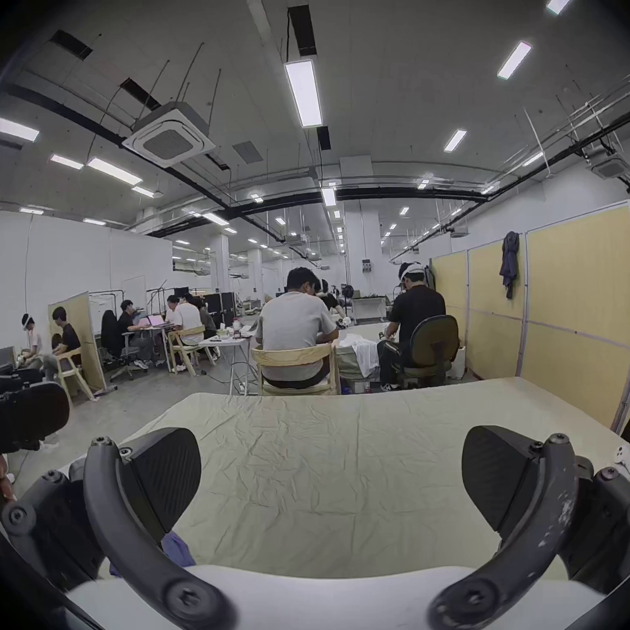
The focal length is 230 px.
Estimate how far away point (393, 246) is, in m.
7.41
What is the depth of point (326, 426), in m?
0.89
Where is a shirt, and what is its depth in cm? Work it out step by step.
Location: (421, 302)
Endpoints: (398, 323), (437, 292)
Size in the image = √((437 - 398)² + (323 - 292)²) = 50 px
True size ≈ 38.8 cm
Distance = focal length · true size / size in the image = 230 · 38.8 / 50 = 178.5 cm
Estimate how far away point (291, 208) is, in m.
7.13
